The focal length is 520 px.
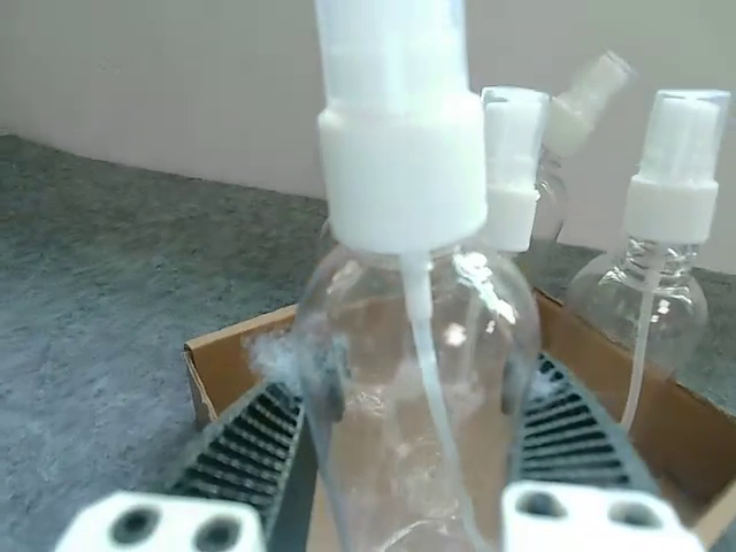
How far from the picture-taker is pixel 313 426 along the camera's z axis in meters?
0.09

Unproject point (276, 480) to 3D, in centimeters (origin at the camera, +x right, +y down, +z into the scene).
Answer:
(-1.4, 3.3, 8.3)

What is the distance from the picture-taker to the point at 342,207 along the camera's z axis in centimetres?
7.7

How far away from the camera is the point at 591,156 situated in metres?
0.33

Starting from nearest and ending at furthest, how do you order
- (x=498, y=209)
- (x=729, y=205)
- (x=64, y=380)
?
(x=498, y=209)
(x=64, y=380)
(x=729, y=205)

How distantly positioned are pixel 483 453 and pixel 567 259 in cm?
28.5

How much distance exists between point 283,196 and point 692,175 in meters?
0.30

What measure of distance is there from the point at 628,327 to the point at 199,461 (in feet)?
0.44

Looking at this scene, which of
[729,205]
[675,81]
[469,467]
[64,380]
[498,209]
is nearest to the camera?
[469,467]

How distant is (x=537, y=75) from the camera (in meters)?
0.31

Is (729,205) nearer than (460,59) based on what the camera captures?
No

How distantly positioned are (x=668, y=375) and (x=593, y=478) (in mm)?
118

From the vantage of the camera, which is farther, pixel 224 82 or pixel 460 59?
pixel 224 82

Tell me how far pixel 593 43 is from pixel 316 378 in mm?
292

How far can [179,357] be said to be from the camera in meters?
0.25

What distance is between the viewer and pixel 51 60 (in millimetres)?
402

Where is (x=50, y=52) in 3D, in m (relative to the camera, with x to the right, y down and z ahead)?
(-0.243, -0.171, 0.398)

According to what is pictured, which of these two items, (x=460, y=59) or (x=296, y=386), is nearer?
(x=460, y=59)

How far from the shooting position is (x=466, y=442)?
89 mm

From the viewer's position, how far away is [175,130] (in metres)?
0.40

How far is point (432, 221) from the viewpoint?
74 millimetres

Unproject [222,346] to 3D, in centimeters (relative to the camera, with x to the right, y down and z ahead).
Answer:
(-5.7, 2.8, 20.4)
